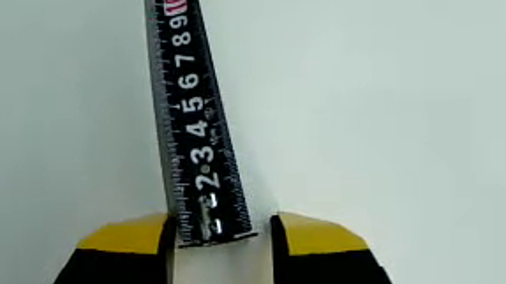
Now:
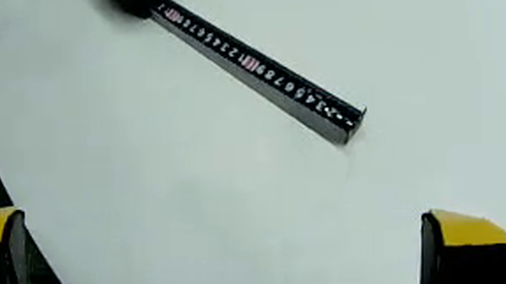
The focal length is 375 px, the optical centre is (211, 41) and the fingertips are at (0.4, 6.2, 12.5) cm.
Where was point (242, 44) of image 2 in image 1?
out of view
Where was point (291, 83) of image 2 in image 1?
[188, 58]
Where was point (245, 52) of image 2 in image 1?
out of view
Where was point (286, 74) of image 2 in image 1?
[195, 41]
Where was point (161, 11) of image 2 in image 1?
out of view
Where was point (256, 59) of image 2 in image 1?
out of view
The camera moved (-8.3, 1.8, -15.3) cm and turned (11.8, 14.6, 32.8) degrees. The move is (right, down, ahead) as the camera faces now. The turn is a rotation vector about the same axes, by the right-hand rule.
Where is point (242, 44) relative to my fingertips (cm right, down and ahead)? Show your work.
In image 1: out of view, so can't triangulate
Depth by eye ~ 31.6 cm
Right of the camera = (x - centre x) * depth / focal length = (242 - 211) * 31.6 / 375 = 2.6 cm
Down from the camera = (y - centre y) * depth / focal length = (44 - 41) * 31.6 / 375 = 0.3 cm
Offset = (right, down, depth) - fingertips = (2.6, 0.3, 31.6) - (0.4, 6.2, 12.5) = (2.2, -5.9, 19.1) cm
Is that point where the fingertips would close? no
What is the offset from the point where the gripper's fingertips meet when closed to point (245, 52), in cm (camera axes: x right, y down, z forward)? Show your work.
In image 1: out of view, so can't triangulate
Depth by eye ~ 31.3 cm
Right of the camera = (x - centre x) * depth / focal length = (245 - 211) * 31.3 / 375 = 2.8 cm
Down from the camera = (y - centre y) * depth / focal length = (52 - 41) * 31.3 / 375 = 0.9 cm
Offset = (right, down, depth) - fingertips = (2.8, 0.9, 31.3) - (0.4, 6.2, 12.5) = (2.4, -5.3, 18.8) cm
Is that point where the fingertips would close? no
